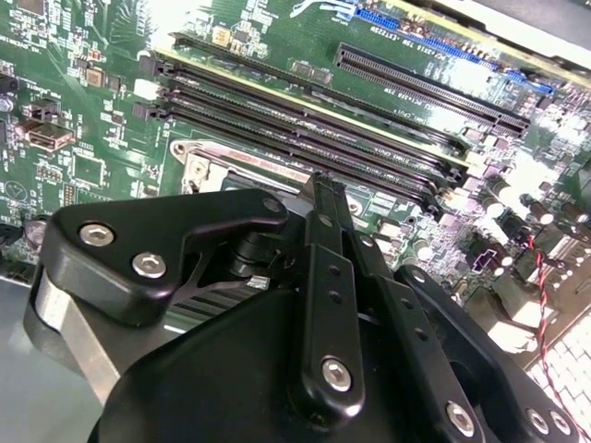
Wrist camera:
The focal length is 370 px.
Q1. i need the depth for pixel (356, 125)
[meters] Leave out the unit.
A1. 0.17

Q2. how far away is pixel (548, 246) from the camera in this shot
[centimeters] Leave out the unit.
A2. 18

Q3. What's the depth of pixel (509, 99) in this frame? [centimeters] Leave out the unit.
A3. 16

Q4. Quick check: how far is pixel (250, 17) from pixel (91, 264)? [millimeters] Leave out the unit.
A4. 128

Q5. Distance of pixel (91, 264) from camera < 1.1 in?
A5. Nope

